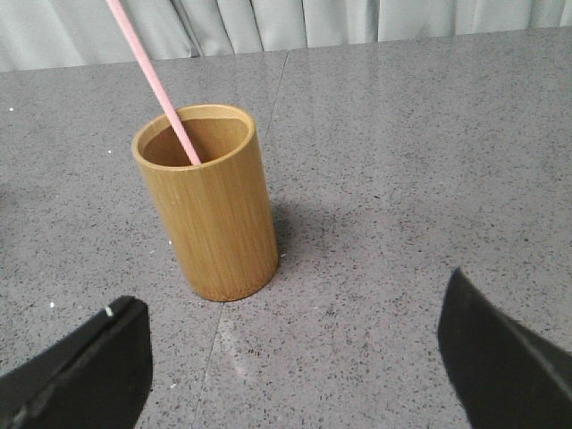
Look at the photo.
The tan bamboo cylinder — how wide is it in reality in cm? Format: JSON -> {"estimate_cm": 7.4}
Calculate the distance from the pale pink chopstick at (x=154, y=82) to the tan bamboo cylinder at (x=219, y=215). Report lengths in cm. Format: JSON -> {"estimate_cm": 10.3}
How big is the tan bamboo cylinder along its longest side in cm? Format: JSON -> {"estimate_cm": 14.9}
